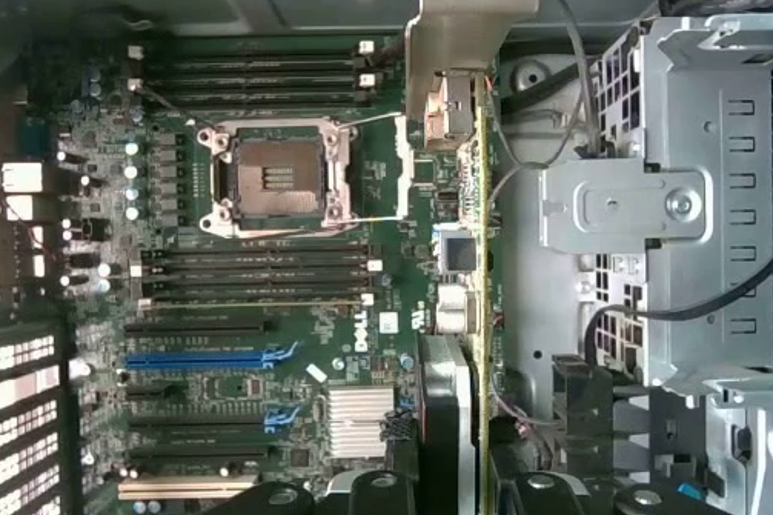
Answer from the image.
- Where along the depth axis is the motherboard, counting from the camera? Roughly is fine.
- I'd estimate 389 mm.
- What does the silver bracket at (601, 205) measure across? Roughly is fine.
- About 49 mm.
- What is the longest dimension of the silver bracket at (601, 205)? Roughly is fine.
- Probably 86 mm.
